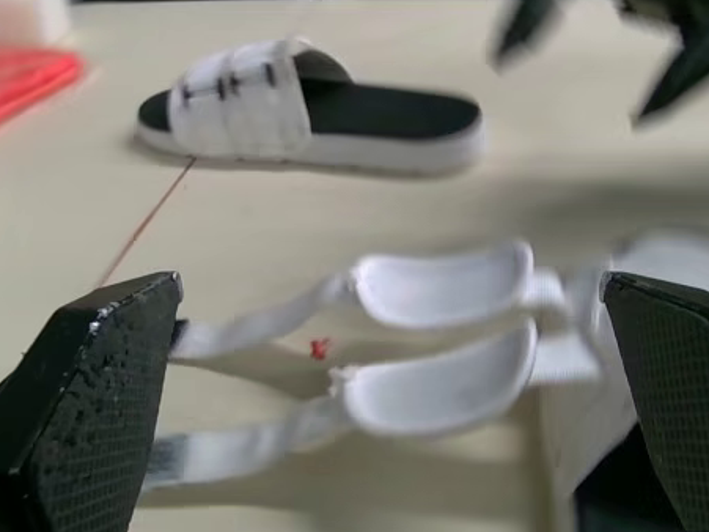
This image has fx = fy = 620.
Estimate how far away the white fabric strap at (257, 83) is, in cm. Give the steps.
True span ~ 7.3 cm
Opposite edges: (257, 43), (257, 156)
Apparent span = 156 - 43 = 113 px
Distance from the camera = focal length * true span / apparent span = 620 * 7.3 / 113 = 40.1 cm
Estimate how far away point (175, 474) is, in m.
0.227
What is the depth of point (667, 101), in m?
0.226
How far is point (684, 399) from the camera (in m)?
0.078
